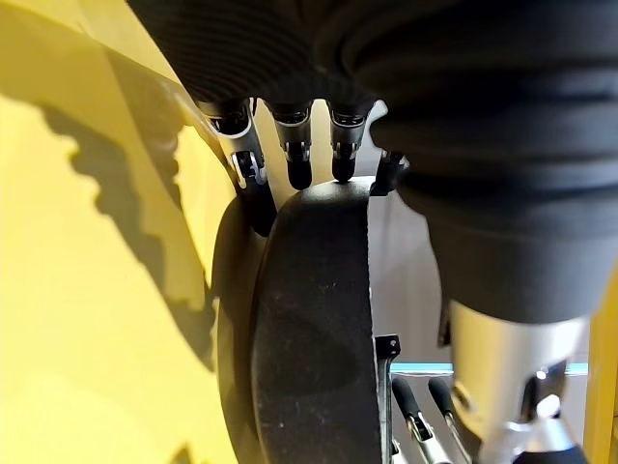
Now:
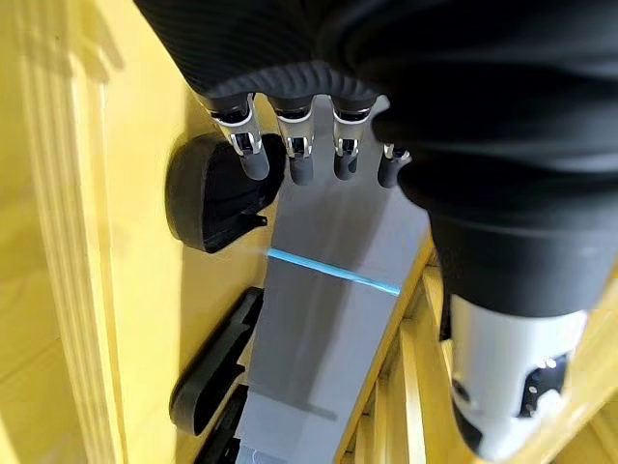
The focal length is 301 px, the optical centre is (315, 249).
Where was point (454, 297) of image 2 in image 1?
on the gripper
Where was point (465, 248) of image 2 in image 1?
on the gripper
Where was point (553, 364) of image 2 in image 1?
on the gripper
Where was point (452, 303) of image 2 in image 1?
on the gripper
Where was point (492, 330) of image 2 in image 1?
on the gripper
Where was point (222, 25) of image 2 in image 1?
on the gripper
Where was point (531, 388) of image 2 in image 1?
on the gripper
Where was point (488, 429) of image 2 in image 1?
on the gripper
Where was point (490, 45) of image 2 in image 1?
on the gripper
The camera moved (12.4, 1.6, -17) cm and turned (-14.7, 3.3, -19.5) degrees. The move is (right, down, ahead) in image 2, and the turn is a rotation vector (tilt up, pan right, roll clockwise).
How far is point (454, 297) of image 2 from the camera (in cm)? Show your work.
Same point in image 1: it moves with the camera, so can't triangulate
Depth by eye ≈ 6.6 cm
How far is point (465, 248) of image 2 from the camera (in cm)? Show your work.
Same point in image 1: it moves with the camera, so can't triangulate
Depth by eye ≈ 5.9 cm
